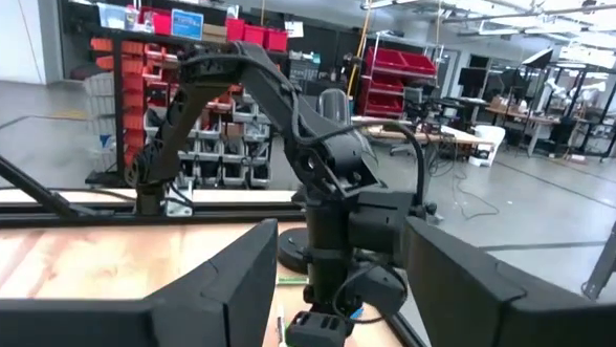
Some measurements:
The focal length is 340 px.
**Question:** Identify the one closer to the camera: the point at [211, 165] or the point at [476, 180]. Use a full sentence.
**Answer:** Of the two, the point at [211, 165] and the point at [476, 180], the one nearest the camera is the point at [211, 165].

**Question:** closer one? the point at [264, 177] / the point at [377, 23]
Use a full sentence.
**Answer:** Between the point at [264, 177] and the point at [377, 23], the one that comes first in depth is the point at [264, 177].

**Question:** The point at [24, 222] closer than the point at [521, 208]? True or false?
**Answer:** true

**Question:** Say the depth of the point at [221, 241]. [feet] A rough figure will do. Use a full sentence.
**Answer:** Looking through the camera, the point at [221, 241] is about 2 feet away.

